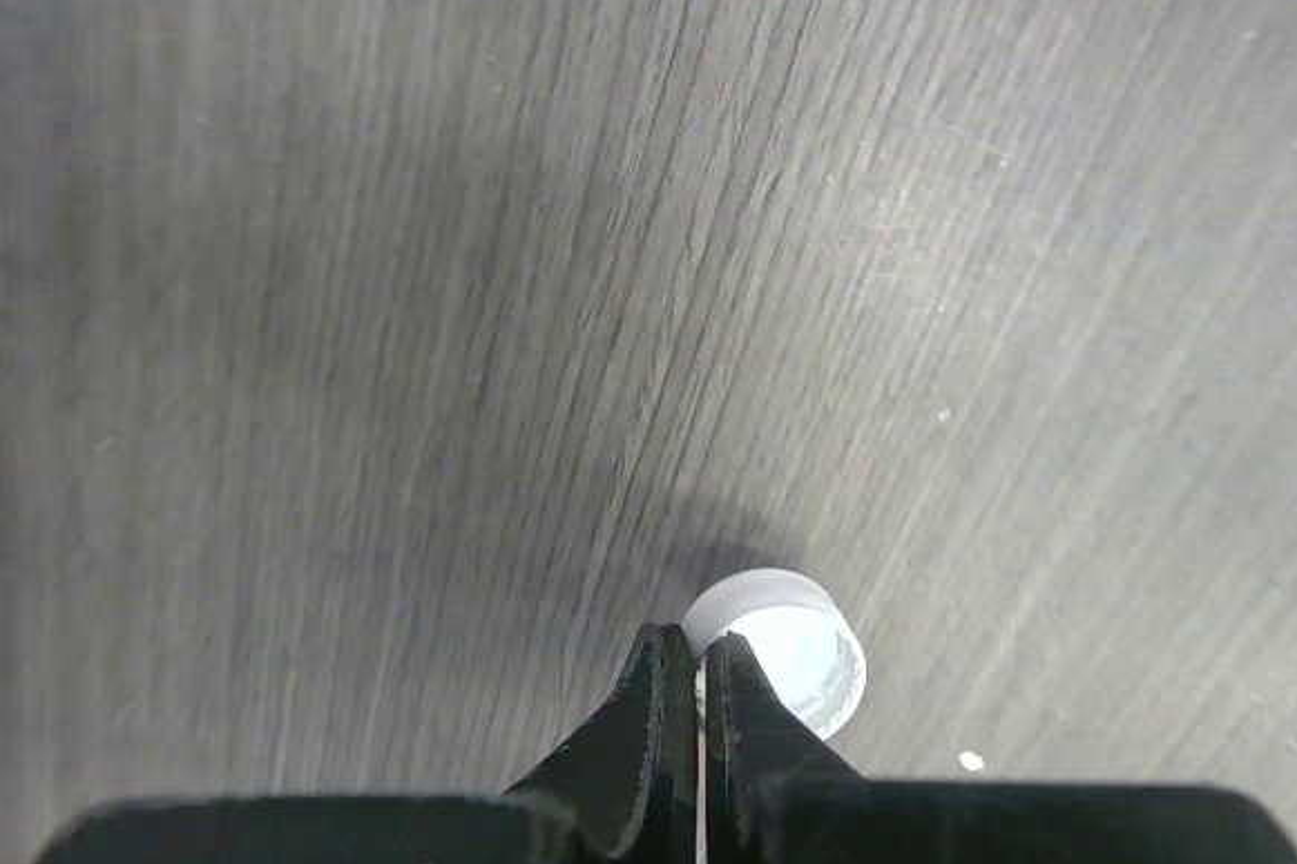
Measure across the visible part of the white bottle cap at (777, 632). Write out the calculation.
Actual size: about 3.1 cm
Edge pixels: (710, 588), (863, 689)
Size in the image = sqrt((863 - 710)^2 + (689 - 588)^2) = 183 px
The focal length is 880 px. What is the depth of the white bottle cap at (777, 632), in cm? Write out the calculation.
Depth = focal length * actual size / size in the image = 880 * 3.1 / 183 = 14.9 cm
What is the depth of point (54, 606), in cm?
16.5
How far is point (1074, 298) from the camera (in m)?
0.145
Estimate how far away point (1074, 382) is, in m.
0.152
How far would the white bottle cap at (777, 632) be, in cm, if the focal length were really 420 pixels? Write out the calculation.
Depth = focal length * actual size / size in the image = 420 * 3.1 / 183 = 7.1 cm
